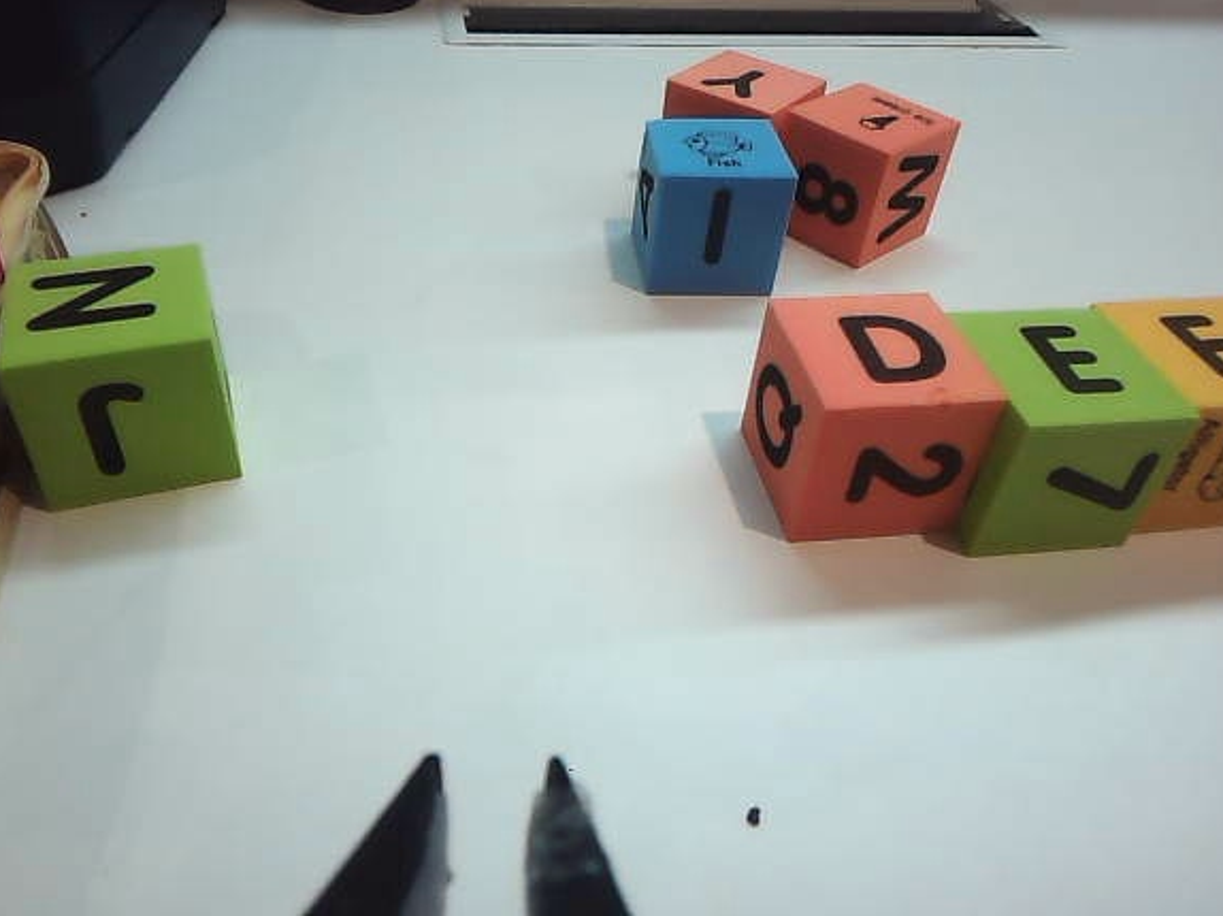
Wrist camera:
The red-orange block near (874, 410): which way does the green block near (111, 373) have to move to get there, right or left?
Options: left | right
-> right
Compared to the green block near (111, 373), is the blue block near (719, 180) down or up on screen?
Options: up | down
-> up
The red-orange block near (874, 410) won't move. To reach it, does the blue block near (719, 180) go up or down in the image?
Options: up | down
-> down
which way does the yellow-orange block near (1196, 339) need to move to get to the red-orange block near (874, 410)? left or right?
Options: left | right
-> left
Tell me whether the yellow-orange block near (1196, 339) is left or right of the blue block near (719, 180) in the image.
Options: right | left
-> right
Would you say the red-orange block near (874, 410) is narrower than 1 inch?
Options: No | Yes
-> No
